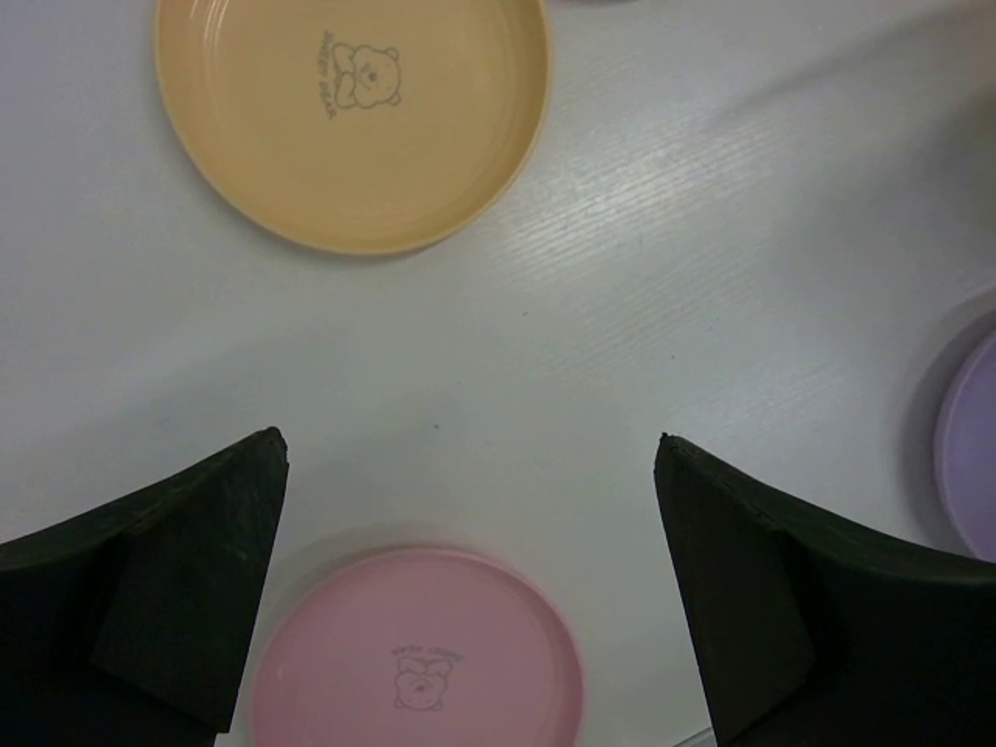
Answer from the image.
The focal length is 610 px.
Query: is the robot's hand on the left or right of the pale orange plate @ (361,125) in this shot?
Result: right
Query: Tell me whether the pale orange plate @ (361,125) needs to go down or up in the image to reach the pink plate @ (420,646).
Result: down
Query: Which direction on screen, down or up, brings the lilac plate @ (967,427) to the pink plate @ (420,646)?
Result: down
Query: In image coordinates, is the lilac plate @ (967,427) located right or left of the pink plate @ (420,646)?
Result: right
Query: Would the gripper fingertips overshoot the pale orange plate @ (361,125) given a forward move of 20 in?
Result: yes
Query: moving the gripper 2 in forward: do the fingertips end up past the pink plate @ (420,646)?
Result: yes
